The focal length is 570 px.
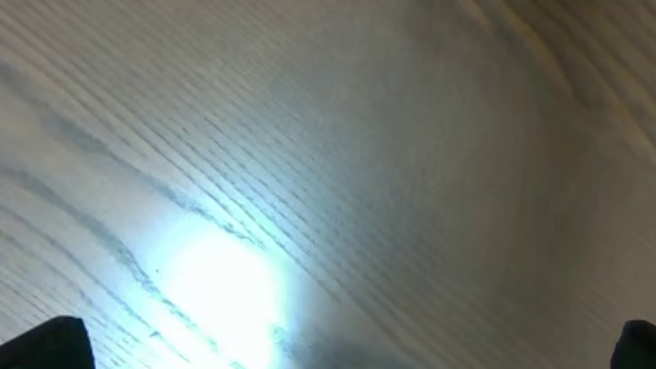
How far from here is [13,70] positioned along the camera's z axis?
330mm

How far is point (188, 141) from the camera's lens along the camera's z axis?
33.3cm

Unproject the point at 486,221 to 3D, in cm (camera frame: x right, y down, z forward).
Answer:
(9.4, 2.2, 33.4)

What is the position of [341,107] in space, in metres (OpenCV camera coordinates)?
(0.008, -0.045, 0.326)

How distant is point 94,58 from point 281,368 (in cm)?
21.5

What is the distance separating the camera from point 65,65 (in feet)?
1.077

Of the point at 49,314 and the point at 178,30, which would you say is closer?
the point at 178,30

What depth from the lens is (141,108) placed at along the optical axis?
0.331 metres

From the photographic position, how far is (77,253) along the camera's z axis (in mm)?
347

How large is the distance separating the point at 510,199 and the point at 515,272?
1.76 inches

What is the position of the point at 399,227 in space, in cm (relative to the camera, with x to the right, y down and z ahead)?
(4.3, 2.5, 33.6)

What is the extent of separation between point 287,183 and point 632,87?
0.683 feet

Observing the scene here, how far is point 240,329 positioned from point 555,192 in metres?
0.206

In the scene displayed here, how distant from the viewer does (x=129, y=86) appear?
329mm

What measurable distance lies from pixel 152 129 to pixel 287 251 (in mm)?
107

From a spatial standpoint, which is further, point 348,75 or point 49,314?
point 49,314

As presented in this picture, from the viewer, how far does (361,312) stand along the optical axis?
1.134 ft

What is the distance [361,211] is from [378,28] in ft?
0.350

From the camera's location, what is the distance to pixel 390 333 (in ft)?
1.139

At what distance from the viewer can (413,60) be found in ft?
1.050
